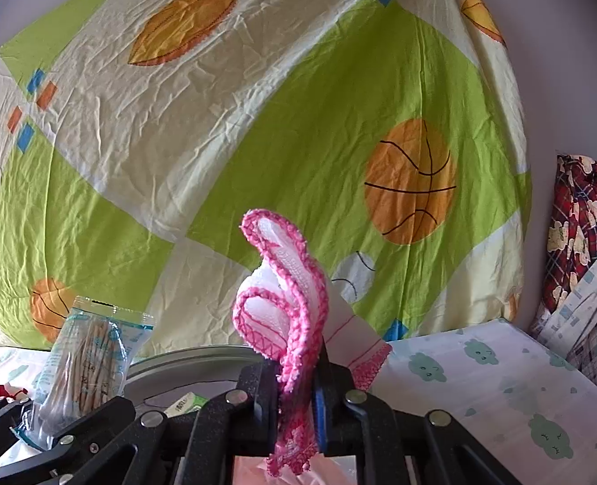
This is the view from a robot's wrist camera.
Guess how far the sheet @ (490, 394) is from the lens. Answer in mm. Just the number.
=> 216
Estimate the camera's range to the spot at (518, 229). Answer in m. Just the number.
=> 0.31
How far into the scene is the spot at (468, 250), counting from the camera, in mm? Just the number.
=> 349
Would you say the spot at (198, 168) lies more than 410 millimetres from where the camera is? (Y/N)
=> N
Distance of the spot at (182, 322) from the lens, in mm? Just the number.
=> 354
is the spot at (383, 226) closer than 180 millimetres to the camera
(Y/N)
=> N
